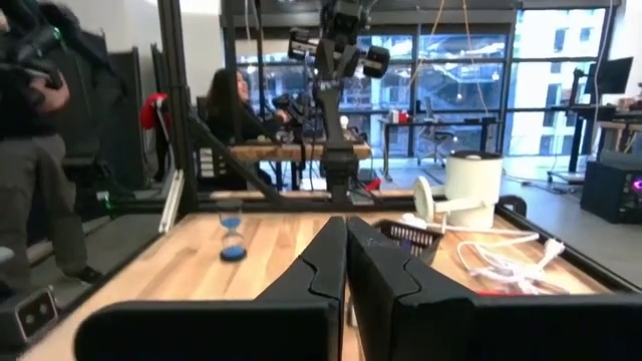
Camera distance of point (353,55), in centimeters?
Close to 57.6 centimeters.
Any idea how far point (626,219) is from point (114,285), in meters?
I'd say 3.681 meters.
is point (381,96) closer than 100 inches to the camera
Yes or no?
No.
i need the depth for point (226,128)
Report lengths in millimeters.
Roughly 1980 millimeters.
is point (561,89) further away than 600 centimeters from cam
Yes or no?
No.
